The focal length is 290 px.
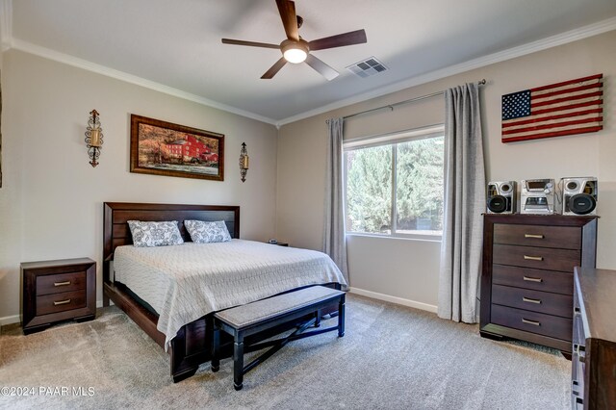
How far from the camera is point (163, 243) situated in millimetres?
3617

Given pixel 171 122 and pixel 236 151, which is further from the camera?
pixel 236 151

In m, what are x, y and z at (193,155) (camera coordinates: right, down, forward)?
(-1.71, -0.74, 4.39)

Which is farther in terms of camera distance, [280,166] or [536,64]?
[280,166]

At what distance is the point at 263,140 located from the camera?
5.35m

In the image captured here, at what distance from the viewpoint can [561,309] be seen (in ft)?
7.95

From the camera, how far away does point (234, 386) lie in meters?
1.99

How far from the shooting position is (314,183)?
4.89 meters

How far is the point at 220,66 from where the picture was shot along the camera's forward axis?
11.3ft

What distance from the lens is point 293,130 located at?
5297mm

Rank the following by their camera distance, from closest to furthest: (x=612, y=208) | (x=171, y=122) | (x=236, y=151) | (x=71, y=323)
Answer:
(x=612, y=208)
(x=71, y=323)
(x=171, y=122)
(x=236, y=151)

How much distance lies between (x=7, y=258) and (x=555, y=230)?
17.0 ft

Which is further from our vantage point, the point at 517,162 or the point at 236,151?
the point at 236,151

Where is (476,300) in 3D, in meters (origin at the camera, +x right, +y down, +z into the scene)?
(1.81, 1.02, 3.14)

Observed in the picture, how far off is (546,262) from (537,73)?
6.07 feet

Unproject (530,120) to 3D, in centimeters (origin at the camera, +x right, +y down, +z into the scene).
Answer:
(220, -83, 290)

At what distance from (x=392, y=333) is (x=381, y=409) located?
1.17m

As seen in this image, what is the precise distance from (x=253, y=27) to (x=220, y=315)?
8.25ft

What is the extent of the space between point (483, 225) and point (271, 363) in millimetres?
2328

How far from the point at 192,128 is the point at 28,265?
249 centimetres

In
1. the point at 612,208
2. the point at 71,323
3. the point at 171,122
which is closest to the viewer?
the point at 612,208

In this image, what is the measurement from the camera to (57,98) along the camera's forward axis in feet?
10.8

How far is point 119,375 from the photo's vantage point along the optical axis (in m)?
2.11
